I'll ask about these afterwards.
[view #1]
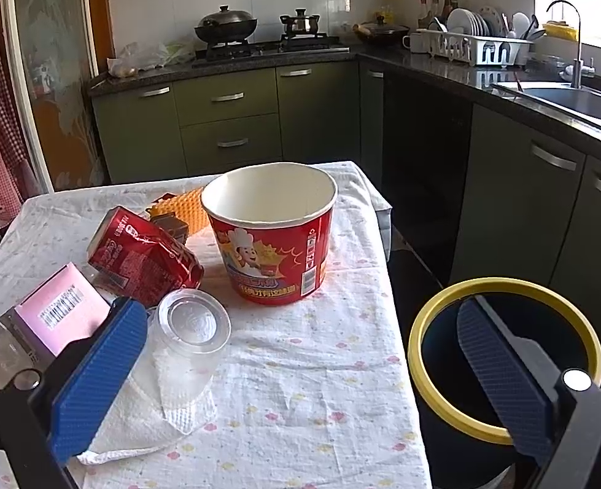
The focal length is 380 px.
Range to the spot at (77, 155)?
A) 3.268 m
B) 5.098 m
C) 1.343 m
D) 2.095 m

C) 1.343 m

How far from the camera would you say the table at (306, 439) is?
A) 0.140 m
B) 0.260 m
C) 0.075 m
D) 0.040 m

B) 0.260 m

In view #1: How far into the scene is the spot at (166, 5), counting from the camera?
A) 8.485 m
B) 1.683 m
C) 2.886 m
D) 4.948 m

B) 1.683 m

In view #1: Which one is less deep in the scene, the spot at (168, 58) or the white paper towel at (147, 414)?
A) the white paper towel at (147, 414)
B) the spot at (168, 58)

A) the white paper towel at (147, 414)

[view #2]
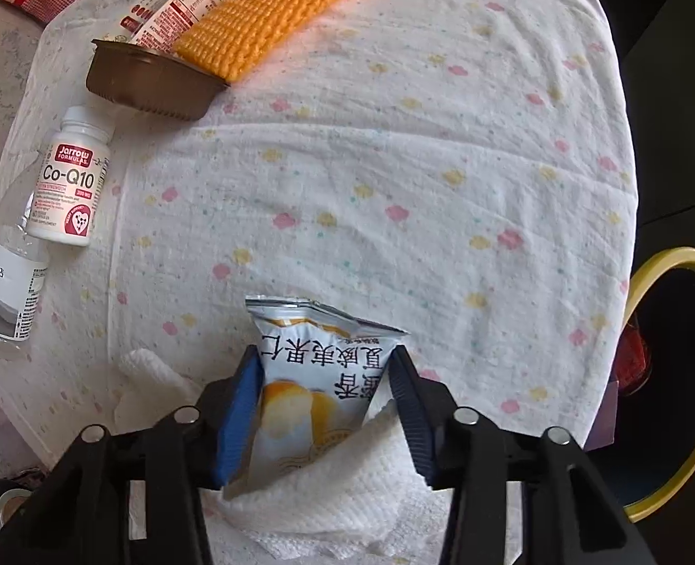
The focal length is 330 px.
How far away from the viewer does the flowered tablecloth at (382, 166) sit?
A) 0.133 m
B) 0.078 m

A) 0.133 m

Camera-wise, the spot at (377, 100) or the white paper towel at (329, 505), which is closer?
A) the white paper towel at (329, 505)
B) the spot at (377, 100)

A) the white paper towel at (329, 505)

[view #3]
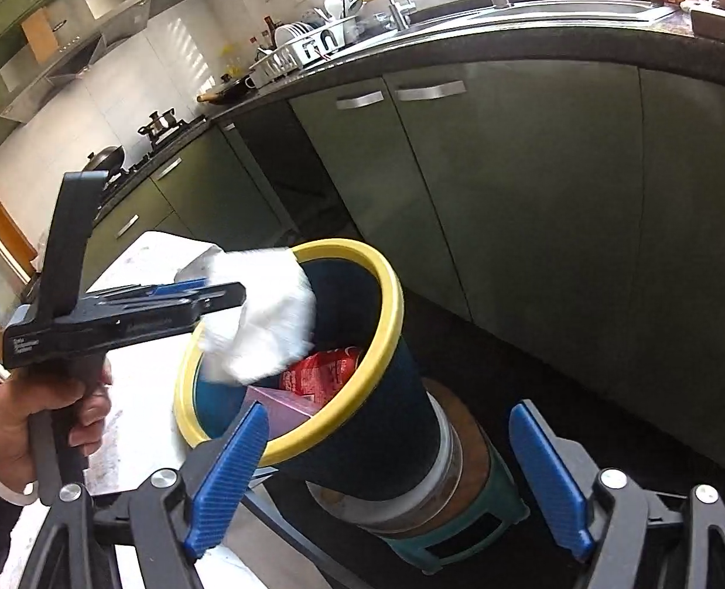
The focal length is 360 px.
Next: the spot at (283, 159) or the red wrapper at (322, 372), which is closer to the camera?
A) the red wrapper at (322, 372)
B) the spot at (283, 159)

A) the red wrapper at (322, 372)

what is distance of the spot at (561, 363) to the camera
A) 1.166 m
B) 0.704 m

B) 0.704 m

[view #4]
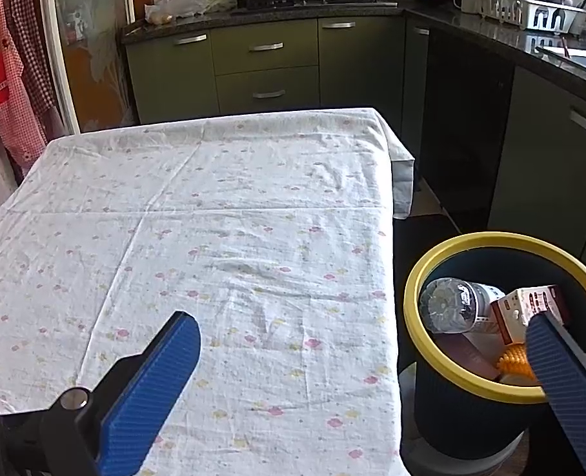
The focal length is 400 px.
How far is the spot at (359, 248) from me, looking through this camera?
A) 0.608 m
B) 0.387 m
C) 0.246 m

B) 0.387 m

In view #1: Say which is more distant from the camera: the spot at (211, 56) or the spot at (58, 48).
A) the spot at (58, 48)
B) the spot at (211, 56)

B) the spot at (211, 56)

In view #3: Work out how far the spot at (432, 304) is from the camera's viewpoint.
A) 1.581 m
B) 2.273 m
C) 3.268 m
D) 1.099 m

D) 1.099 m

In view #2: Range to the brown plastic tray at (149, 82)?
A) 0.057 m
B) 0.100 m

B) 0.100 m

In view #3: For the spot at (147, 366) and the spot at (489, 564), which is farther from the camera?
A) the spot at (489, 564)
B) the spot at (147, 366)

A) the spot at (489, 564)

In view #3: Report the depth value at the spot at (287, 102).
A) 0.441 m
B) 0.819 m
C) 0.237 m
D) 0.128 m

B) 0.819 m

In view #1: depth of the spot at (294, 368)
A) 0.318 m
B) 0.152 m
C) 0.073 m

A) 0.318 m

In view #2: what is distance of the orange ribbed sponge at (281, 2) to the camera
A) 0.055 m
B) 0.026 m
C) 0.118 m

C) 0.118 m

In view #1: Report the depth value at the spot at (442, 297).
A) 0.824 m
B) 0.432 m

B) 0.432 m

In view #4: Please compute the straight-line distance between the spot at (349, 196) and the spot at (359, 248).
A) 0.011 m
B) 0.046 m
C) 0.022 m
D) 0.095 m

D) 0.095 m

